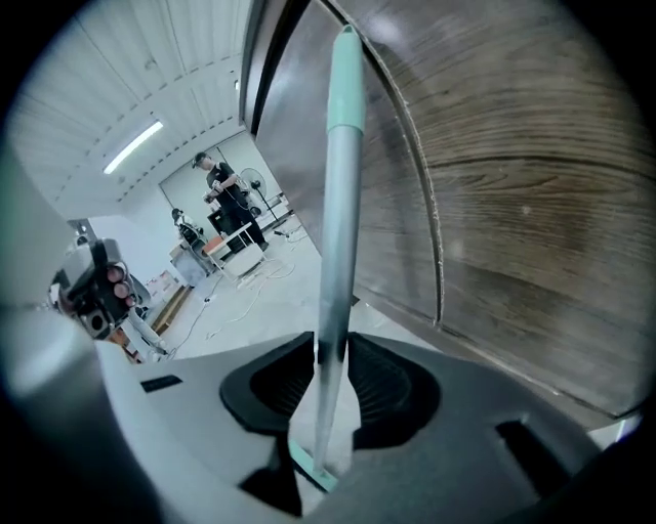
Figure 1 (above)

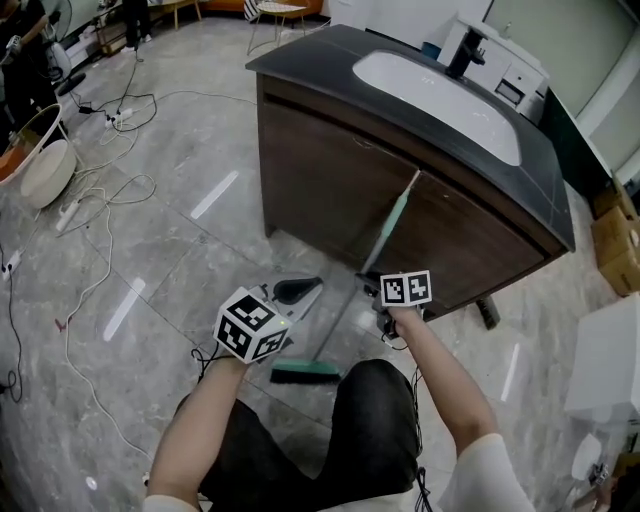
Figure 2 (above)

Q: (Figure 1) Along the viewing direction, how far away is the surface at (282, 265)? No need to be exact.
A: About 137 cm
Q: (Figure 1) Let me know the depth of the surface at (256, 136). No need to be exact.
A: About 32 cm
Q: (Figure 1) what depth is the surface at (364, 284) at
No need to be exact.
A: About 39 cm
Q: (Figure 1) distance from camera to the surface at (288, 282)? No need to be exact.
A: About 108 cm
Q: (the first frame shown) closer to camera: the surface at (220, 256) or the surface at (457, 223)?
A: The surface at (457, 223)
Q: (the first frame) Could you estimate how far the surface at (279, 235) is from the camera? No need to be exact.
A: About 247 cm
